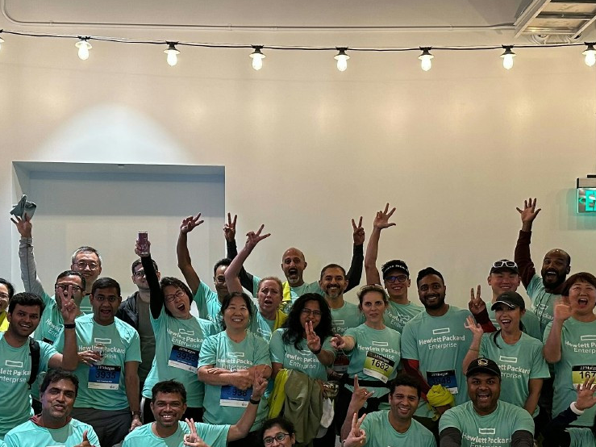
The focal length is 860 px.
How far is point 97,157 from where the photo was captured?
6860 millimetres

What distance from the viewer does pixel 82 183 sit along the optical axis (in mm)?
7133

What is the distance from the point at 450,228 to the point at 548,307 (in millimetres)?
1625

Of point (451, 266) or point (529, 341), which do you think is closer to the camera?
point (529, 341)

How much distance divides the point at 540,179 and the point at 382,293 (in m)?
2.56

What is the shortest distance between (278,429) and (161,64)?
12.1ft

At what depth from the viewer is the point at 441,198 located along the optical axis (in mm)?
6902

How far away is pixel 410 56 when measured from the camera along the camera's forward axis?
704 centimetres

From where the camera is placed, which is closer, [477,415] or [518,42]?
[477,415]

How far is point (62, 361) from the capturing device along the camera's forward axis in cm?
484

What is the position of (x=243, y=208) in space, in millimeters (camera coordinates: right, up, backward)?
(-432, 111, -6839)

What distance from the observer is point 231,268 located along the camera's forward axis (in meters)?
5.41

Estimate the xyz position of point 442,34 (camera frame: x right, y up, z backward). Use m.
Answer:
(1.17, 1.52, -7.09)

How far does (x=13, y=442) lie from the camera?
13.4 ft

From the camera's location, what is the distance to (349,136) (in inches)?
274

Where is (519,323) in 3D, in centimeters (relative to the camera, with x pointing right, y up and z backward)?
(125, -56, -479)

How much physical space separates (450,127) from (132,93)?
2.54 metres

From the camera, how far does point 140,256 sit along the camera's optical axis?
217 inches

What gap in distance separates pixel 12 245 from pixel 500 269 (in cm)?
381

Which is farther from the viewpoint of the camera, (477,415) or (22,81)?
(22,81)

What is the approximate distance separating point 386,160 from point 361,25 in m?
1.11
